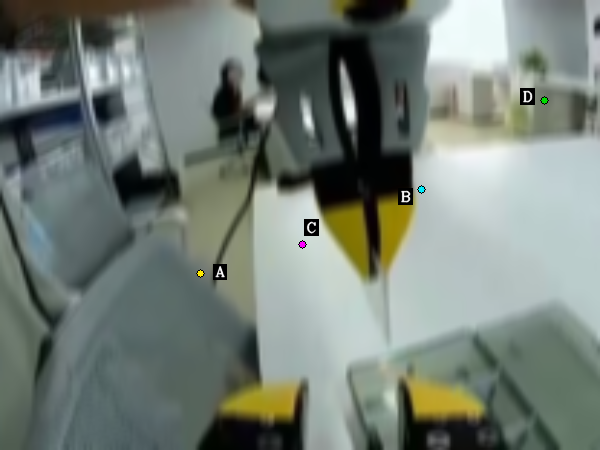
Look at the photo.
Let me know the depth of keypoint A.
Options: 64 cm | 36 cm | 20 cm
36 cm

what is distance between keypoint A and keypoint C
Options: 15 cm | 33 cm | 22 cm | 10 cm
22 cm

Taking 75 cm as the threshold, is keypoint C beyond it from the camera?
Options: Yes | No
No

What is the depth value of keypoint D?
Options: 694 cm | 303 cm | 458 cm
303 cm

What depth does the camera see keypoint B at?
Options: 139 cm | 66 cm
66 cm

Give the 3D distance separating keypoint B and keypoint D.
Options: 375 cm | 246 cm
375 cm

